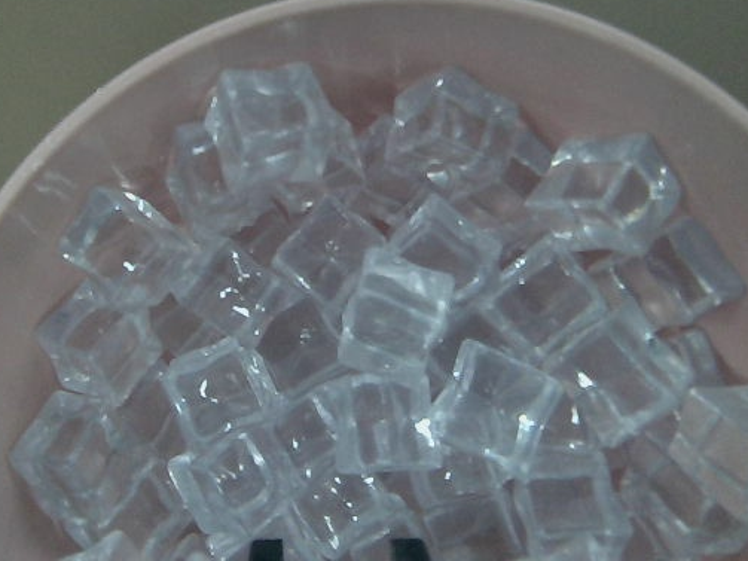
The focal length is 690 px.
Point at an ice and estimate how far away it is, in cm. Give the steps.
Position in the image: (607, 195)
Opposite edges: (570, 244), (646, 136)
Size in the image = √((646 - 570)² + (244 - 136)²) = 132 px
Actual size ≈ 3.2 cm
Distance from the camera = focal length · actual size / size in the image = 690 · 3.2 / 132 = 16.7 cm
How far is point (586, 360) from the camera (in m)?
0.178
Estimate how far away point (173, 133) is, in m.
0.171
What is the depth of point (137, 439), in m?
0.182
